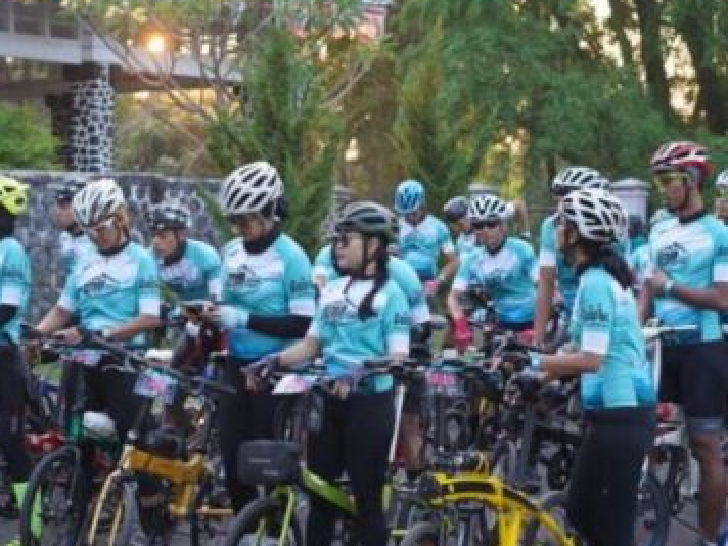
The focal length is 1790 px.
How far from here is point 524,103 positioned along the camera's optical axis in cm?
2750

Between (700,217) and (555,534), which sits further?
(700,217)

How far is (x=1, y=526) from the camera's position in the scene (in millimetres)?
10016

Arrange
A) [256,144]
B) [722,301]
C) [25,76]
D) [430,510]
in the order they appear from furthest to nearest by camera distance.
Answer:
[25,76] → [256,144] → [722,301] → [430,510]

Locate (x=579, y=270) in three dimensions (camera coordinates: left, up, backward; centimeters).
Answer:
(-87, 1, -730)

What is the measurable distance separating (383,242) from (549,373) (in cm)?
106

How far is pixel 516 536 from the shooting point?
7.57 m

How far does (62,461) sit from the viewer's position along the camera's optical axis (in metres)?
8.33

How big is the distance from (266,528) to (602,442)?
1.49 m

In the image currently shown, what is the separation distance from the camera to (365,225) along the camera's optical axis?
25.5 ft

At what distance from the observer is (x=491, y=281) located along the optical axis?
40.3ft

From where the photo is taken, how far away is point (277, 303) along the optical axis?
869 centimetres

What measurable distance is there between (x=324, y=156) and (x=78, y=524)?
320 inches

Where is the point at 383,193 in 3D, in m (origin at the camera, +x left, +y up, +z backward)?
(-0.37, 1.53, -34.40)

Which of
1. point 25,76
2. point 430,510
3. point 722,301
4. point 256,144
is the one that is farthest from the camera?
point 25,76

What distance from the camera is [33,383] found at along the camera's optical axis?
9771 millimetres

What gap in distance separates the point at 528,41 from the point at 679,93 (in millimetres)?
4695

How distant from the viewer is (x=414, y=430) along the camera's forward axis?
33.3 ft

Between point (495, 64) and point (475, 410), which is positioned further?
point (495, 64)

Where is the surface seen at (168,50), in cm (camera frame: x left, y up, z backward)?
(270, 309, -2473)

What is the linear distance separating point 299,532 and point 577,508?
128 centimetres

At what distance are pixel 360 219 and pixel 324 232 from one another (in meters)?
9.78

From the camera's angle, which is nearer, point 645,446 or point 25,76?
point 645,446
